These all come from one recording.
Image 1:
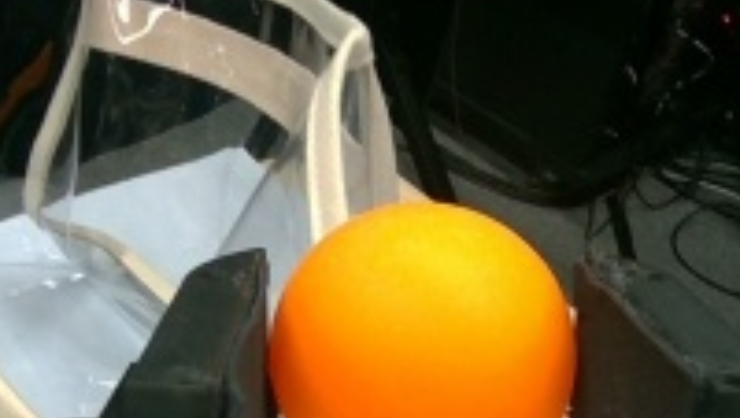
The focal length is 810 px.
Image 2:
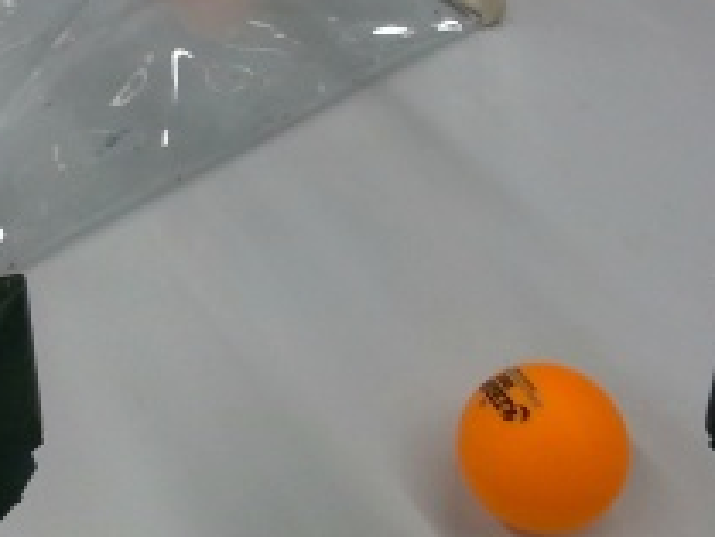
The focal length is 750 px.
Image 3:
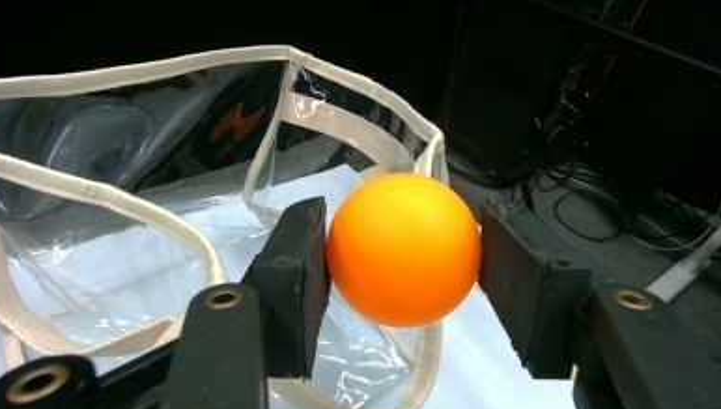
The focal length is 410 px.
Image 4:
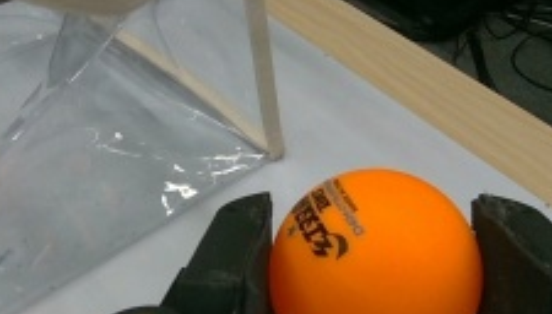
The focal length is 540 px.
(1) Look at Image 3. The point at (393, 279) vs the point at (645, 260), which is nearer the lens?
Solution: The point at (393, 279).
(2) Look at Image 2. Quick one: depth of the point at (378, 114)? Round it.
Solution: 0.3m.
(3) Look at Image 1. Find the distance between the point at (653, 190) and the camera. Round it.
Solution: 1.8m.
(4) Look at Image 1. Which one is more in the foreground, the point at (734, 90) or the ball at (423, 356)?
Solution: The ball at (423, 356).
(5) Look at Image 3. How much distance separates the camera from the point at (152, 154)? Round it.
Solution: 0.3m.
